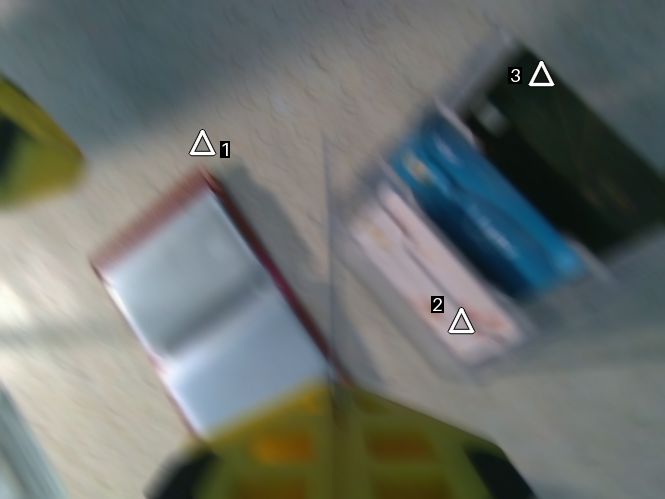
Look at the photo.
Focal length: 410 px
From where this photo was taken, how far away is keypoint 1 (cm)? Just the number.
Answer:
25.5
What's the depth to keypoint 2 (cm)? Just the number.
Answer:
18.9
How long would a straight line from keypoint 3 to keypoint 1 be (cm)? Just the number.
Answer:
19.2
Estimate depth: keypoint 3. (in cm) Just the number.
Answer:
15.0
